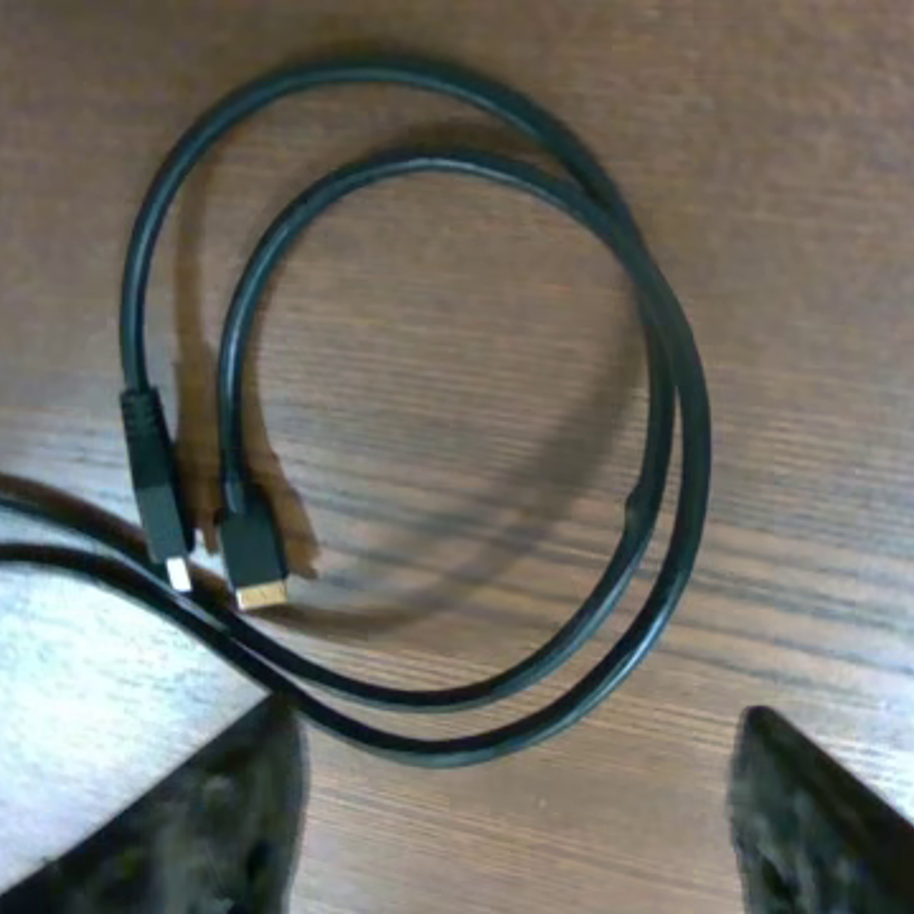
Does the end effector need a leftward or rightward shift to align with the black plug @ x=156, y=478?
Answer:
left
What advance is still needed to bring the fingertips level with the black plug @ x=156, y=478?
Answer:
114 millimeters
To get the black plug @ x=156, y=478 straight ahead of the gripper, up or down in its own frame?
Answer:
down
